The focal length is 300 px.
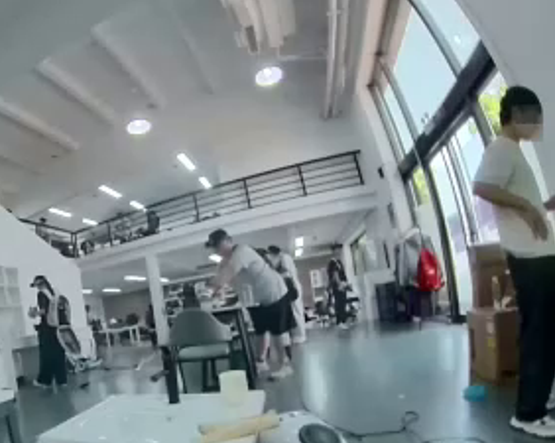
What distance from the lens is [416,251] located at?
4891 millimetres

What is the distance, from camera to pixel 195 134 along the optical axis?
308.21 inches

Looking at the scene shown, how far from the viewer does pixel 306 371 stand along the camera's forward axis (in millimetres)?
2902

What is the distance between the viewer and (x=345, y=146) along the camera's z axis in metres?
7.65

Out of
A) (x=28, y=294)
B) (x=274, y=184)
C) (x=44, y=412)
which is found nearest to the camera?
(x=44, y=412)

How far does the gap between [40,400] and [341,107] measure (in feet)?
26.69

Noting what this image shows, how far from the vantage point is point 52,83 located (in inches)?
216.07

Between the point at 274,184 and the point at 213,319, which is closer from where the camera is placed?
the point at 213,319

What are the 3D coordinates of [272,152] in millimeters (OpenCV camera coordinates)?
(-82, -1663, 7662)

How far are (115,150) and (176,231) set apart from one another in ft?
10.48

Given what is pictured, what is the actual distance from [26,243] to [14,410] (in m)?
4.25

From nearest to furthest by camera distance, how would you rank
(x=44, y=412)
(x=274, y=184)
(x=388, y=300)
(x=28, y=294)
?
(x=44, y=412), (x=28, y=294), (x=388, y=300), (x=274, y=184)

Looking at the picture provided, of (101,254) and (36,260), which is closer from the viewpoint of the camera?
(36,260)

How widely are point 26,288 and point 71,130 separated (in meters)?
5.22

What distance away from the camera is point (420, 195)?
5.61m

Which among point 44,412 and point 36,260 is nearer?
point 44,412

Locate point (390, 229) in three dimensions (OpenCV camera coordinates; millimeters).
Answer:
(2278, 97, 6420)

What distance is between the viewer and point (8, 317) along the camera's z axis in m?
2.98

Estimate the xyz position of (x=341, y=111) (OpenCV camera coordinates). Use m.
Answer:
(1.580, -2.603, 7.630)

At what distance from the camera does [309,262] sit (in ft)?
26.50

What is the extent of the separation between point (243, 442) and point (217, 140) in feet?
25.64

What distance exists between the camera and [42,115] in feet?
19.85

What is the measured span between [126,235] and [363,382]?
732.7cm
